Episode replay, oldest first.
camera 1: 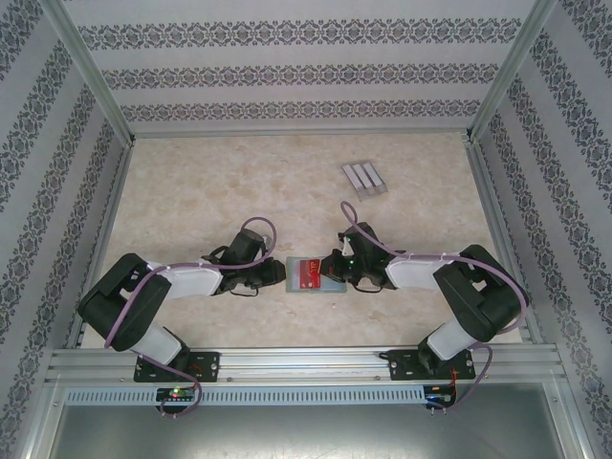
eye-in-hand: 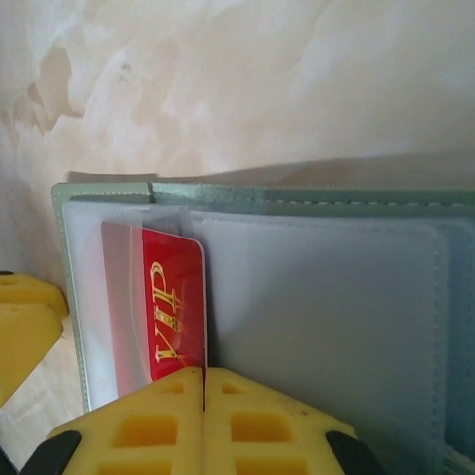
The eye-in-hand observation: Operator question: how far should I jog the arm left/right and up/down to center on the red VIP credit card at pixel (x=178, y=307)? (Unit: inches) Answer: 0.3 inches left and 0.5 inches up, then it's aligned.
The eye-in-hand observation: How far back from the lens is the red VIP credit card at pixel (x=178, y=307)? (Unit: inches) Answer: Looks like 4.1 inches.
